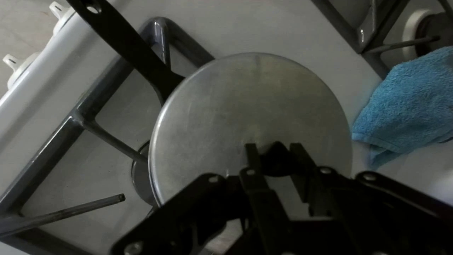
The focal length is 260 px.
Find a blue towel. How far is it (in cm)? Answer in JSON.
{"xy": [411, 103], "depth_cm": 33.7}
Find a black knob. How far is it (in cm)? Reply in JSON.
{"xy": [277, 159], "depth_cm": 16.5}
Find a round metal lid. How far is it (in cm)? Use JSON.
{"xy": [247, 106], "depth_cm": 17.9}
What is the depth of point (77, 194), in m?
0.275
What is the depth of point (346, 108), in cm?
35.8
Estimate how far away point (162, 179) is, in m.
0.164
